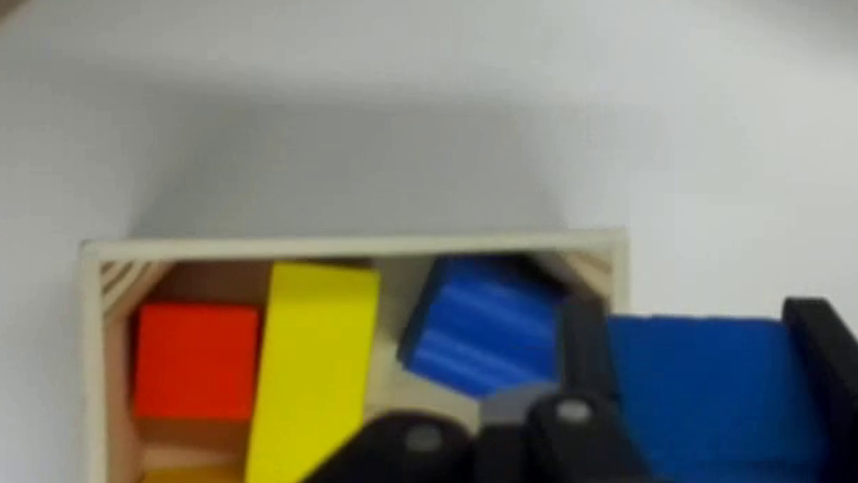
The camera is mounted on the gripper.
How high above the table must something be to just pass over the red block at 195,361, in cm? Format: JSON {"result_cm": 2.5}
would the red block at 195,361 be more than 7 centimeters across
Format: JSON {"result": false}
